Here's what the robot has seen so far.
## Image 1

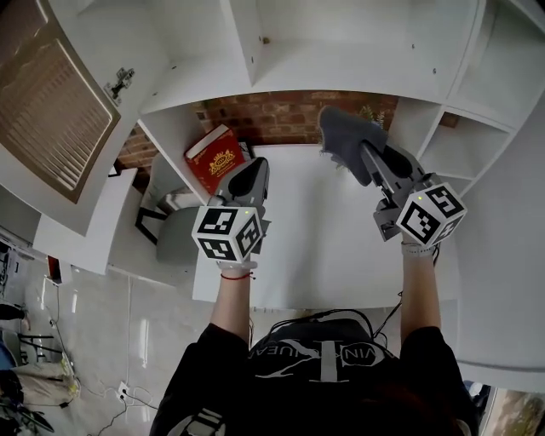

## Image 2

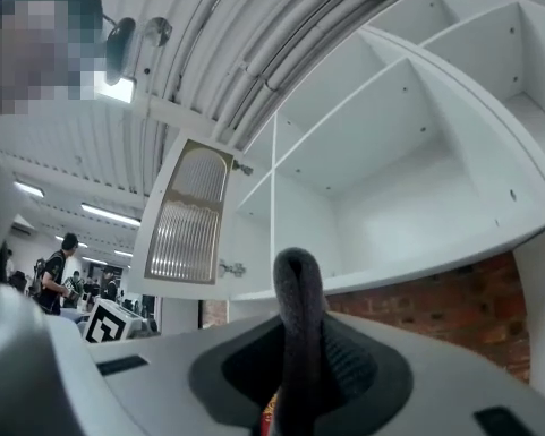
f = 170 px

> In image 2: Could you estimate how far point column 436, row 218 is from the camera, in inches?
10.8
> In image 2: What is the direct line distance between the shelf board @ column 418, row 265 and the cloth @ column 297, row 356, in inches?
5.3
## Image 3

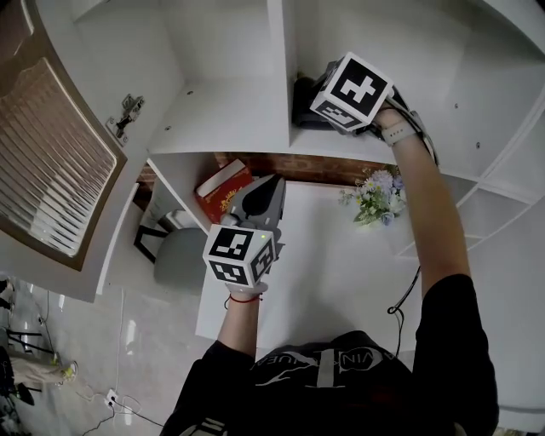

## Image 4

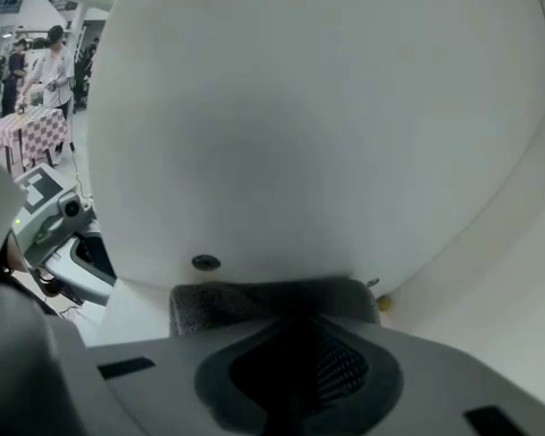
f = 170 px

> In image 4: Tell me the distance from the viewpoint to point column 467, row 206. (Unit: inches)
3.0
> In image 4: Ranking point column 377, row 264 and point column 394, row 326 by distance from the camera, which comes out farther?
point column 394, row 326
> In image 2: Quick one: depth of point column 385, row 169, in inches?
16.3
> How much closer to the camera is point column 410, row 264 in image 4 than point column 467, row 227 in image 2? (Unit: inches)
3.7
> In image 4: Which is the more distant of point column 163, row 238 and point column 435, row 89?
point column 163, row 238
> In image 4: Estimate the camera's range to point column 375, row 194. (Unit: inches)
2.6
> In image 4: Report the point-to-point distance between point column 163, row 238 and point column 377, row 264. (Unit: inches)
5.2
